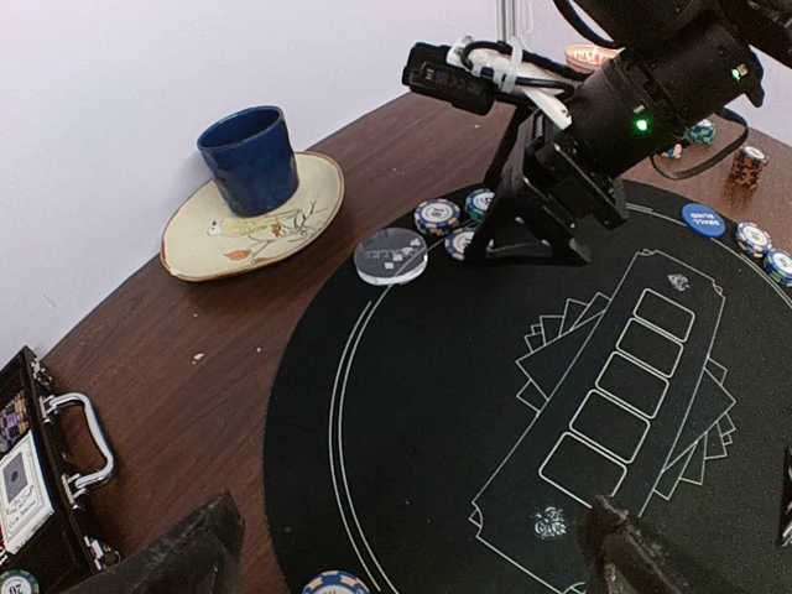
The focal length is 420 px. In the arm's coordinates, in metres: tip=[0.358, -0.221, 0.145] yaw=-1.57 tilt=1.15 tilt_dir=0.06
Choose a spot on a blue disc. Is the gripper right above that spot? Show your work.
Blue disc: at (702, 219)
Spot straight below the gripper: (442, 573)
Offset right in the picture ≈ 0.269 m
Offset up in the picture ≈ 0.263 m
Picture right, in the arm's axes = (cos(yaw), sin(yaw)) = (cos(-1.57), sin(-1.57)) = (0.001, -1.000)
Picture up, in the arm's axes = (-sin(yaw), cos(yaw)) = (1.000, 0.001)
Move = offset right * picture right + offset up * picture up = 0.269 * (0.001, -1.000) + 0.263 * (1.000, 0.001) = (0.263, -0.269) m
Target = tip + move = (0.358, -0.221) + (0.263, -0.269) = (0.621, -0.490) m
Distance to move = sqrt(0.263^2 + (-0.269)^2) = 0.376 m
Lined up (within 0.02 m)? 0.376 >= 0.02, so no
